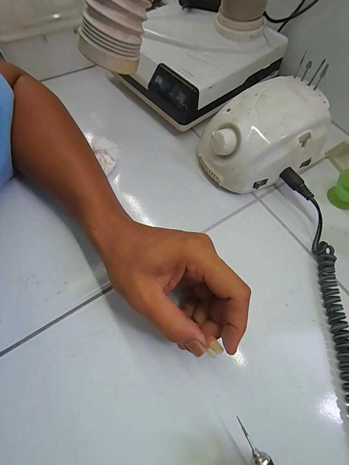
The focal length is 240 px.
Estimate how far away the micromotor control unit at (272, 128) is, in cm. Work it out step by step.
Edges: (201, 166), (329, 102)
Physical span ≈ 17.7 cm
Span in pixels = √((329 - 201)² + (166 - 102)²) = 143 px
Distance from the camera = focal length · physical span / span in pixels = 240 · 17.7 / 143 = 29.7 cm
